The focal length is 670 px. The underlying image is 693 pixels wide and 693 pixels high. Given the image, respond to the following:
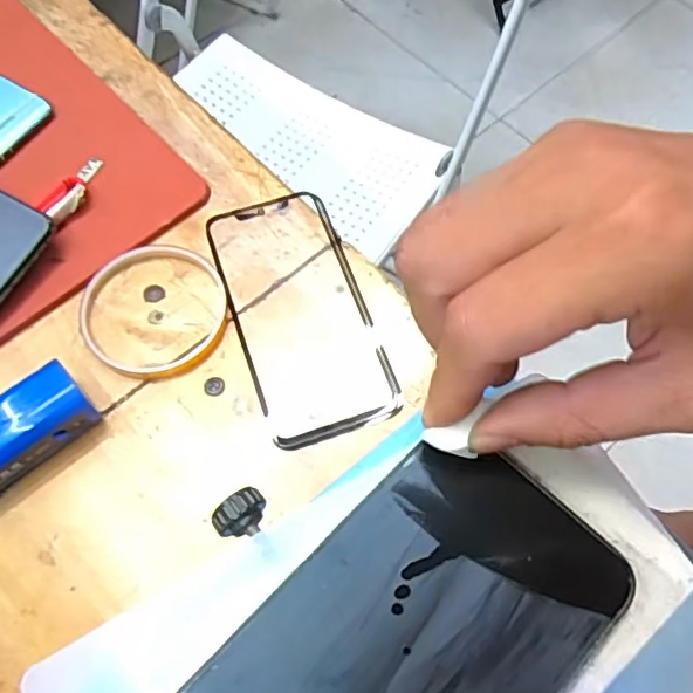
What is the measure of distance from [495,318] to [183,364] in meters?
0.244

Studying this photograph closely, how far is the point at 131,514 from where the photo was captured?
13.27 inches

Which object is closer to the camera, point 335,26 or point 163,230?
point 163,230

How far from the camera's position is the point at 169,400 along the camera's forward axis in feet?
1.198

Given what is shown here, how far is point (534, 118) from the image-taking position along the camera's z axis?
134.1cm

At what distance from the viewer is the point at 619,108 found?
4.522 ft

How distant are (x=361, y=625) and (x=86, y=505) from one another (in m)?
0.202

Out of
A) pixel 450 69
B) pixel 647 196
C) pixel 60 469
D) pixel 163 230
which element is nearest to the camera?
pixel 647 196

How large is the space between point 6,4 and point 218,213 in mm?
238

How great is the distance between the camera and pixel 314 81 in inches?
54.00

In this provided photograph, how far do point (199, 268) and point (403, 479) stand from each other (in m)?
0.234

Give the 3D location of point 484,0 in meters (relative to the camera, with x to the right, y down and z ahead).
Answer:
(0.301, -0.758, 1.459)

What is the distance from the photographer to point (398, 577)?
0.196 meters

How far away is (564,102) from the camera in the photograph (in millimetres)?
1386

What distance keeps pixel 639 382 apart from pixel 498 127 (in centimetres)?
124.7

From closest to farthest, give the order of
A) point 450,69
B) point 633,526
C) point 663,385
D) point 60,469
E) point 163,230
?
point 663,385, point 633,526, point 60,469, point 163,230, point 450,69

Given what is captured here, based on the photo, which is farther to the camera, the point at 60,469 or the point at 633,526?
the point at 60,469

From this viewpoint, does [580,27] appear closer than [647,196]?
No

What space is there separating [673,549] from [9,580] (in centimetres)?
29.2

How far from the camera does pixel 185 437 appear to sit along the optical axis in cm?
35.6

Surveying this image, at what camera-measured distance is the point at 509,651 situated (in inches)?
7.40

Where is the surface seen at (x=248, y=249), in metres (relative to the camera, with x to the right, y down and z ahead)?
(-0.060, -0.059, 0.407)

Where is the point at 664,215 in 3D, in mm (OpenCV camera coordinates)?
(70, -29, 147)
